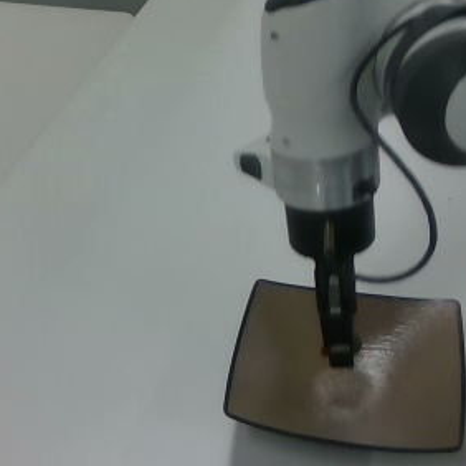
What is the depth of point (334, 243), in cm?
84.1
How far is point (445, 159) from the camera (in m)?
0.725
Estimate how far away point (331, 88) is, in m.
0.761
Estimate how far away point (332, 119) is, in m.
0.779
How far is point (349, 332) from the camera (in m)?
0.868
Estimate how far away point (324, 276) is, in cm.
85.8
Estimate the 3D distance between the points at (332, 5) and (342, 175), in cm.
13.8
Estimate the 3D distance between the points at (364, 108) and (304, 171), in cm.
6.7
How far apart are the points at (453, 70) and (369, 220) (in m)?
0.190
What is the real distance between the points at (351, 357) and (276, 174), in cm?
20.1
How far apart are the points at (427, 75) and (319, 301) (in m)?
0.261
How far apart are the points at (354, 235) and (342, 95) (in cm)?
13.2
